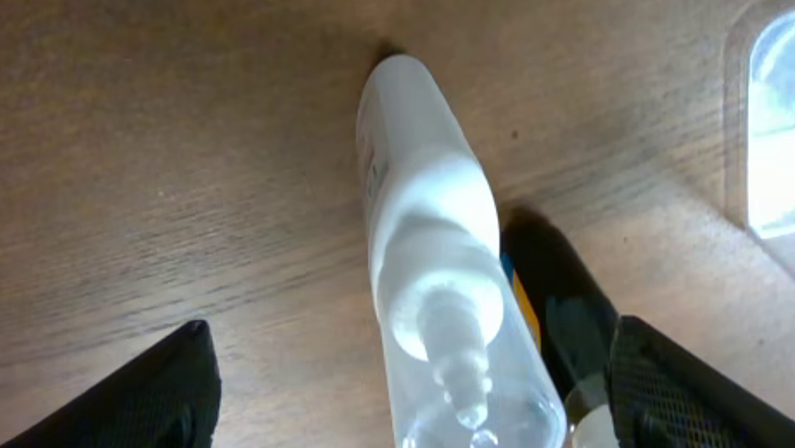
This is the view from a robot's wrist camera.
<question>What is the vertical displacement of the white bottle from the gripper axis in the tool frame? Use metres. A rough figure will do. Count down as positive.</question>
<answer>0.01</answer>
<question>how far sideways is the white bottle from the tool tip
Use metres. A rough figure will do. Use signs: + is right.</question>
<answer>0.01</answer>
